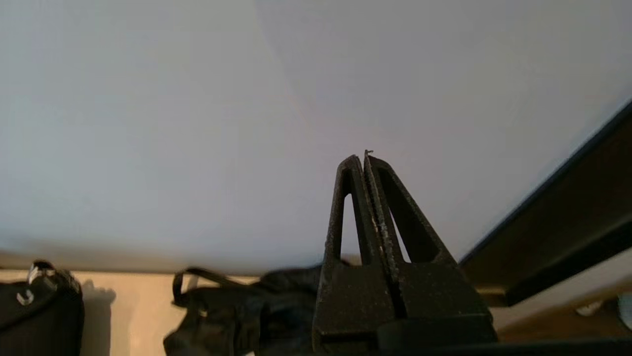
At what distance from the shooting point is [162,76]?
342mm

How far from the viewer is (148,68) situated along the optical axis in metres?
0.335

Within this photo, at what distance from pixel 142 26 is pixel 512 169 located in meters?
0.477

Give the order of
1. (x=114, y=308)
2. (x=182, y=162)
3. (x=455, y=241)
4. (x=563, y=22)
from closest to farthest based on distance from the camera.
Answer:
(x=563, y=22)
(x=182, y=162)
(x=455, y=241)
(x=114, y=308)

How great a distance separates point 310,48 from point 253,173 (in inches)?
8.48

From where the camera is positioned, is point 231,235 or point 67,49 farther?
point 231,235

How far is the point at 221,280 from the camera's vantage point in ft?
2.492

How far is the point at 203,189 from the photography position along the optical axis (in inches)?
19.82

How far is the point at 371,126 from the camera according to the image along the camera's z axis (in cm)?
39.0

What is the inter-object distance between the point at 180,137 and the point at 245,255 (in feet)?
1.172

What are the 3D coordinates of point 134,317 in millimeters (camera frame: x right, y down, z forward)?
(-429, 318, 740)

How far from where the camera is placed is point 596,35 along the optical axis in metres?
0.295

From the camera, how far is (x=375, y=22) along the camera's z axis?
0.956 ft

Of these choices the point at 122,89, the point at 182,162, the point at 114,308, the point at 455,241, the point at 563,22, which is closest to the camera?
the point at 563,22

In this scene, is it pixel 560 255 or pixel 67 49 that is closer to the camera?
pixel 67 49

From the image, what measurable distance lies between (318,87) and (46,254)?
2.521 ft

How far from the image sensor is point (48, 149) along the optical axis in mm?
437

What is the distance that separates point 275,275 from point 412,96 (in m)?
0.532

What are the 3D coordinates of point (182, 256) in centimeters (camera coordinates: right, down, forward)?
(-30.3, 16.9, 71.1)

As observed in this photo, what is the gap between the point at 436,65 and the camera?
1.063 ft

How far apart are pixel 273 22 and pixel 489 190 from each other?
38.7 cm

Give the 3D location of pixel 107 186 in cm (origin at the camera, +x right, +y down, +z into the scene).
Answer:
(-33.6, 1.0, 50.5)

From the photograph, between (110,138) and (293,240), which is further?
(293,240)
